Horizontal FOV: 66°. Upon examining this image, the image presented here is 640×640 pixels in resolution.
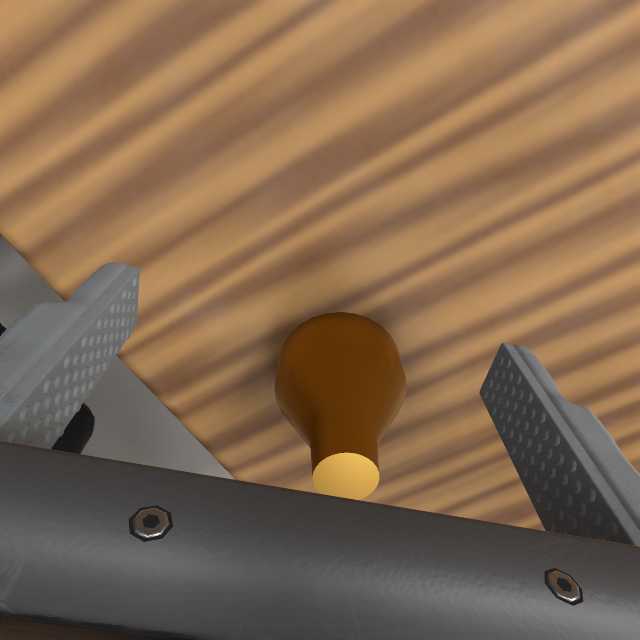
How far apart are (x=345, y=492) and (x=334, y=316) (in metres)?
0.118

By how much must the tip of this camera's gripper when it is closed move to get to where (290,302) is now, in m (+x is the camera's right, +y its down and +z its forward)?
(-0.021, -0.016, 0.187)

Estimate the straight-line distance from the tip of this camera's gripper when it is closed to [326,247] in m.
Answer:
0.176

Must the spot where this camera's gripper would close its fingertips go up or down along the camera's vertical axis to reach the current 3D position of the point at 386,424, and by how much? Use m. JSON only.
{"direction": "down", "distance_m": 0.060}

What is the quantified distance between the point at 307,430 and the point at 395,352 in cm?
8.2

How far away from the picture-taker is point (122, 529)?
54 millimetres

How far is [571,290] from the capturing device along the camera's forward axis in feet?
1.100

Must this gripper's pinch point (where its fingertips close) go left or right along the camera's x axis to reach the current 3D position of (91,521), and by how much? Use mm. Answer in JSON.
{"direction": "left", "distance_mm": 25}

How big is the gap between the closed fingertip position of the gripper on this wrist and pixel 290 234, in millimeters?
176

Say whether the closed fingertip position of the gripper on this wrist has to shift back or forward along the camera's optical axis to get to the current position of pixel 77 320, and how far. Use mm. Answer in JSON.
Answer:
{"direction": "back", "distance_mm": 41}

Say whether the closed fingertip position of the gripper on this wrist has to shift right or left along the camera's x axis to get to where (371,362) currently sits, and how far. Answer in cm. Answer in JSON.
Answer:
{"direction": "right", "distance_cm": 3.2}

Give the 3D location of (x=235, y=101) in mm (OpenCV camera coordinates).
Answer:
(-48, -124, 281)

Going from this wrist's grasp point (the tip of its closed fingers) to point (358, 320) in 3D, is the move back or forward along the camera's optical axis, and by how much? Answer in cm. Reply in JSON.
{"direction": "forward", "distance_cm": 18.3}

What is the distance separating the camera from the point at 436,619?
0.175 feet

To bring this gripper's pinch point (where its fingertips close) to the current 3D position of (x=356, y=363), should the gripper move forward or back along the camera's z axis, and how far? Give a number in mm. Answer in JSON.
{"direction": "forward", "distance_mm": 151}

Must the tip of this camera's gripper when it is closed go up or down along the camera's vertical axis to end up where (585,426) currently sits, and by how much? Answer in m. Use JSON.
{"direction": "down", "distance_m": 0.021}

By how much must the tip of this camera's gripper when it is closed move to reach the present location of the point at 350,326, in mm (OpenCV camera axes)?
(20, 0, 173)

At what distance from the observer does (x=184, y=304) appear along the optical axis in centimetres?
34.0

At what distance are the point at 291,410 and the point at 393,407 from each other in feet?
0.213

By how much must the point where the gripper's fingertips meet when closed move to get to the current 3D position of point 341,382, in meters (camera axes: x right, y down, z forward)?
(0.013, 0.033, 0.143)
